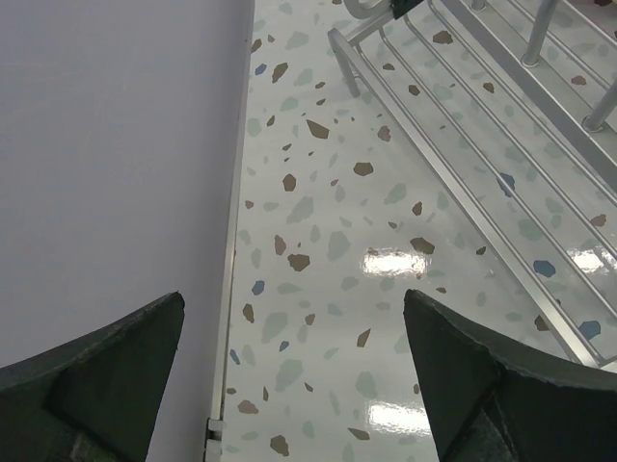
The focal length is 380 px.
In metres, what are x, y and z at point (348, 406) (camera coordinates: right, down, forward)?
(0.028, 0.145, 0.314)

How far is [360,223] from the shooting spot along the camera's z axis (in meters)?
0.34

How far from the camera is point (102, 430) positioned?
0.09 metres

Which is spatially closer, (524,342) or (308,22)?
(524,342)

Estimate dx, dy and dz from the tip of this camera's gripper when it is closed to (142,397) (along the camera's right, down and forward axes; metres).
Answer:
(-0.043, 0.024, -0.038)

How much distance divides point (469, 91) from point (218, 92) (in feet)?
0.88

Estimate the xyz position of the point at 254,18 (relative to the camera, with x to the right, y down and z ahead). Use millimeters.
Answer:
(-73, -259, 448)

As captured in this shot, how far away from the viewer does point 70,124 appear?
0.879 feet

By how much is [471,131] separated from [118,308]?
0.33m

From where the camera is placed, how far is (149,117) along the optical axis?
0.34m

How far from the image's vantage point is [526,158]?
0.31 meters

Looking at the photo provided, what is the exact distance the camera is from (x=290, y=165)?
0.39 meters

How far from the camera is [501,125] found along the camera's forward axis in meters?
0.32

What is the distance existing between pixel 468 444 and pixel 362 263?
248 millimetres

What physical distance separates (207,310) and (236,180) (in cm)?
14.2

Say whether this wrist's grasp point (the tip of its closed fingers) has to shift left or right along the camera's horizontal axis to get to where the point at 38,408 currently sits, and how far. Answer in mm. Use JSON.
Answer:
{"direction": "left", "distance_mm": 43}

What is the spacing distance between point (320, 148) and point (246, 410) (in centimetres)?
26.0

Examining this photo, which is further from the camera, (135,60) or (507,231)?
(135,60)

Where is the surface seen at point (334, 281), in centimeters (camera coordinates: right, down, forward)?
(1.8, 4.3, 34.2)

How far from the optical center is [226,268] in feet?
1.28

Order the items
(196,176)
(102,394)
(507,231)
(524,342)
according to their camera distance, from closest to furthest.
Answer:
(102,394) → (524,342) → (507,231) → (196,176)

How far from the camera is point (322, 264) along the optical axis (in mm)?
349

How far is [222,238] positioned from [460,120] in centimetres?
26.3

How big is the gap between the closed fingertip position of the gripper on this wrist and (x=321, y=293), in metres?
0.20

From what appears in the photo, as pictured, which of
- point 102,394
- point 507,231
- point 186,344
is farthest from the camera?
point 186,344

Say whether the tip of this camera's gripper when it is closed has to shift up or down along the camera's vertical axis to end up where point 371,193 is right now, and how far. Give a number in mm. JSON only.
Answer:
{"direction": "up", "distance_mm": 61}

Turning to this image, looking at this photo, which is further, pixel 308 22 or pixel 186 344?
pixel 308 22
